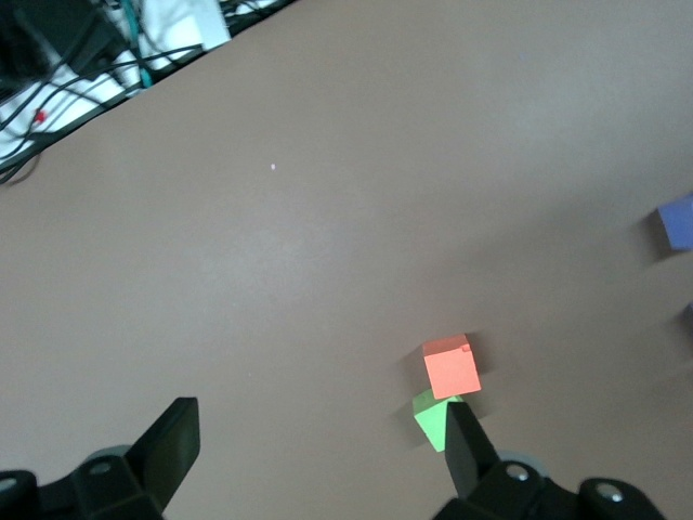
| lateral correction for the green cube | right |
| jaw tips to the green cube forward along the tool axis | 371 mm |
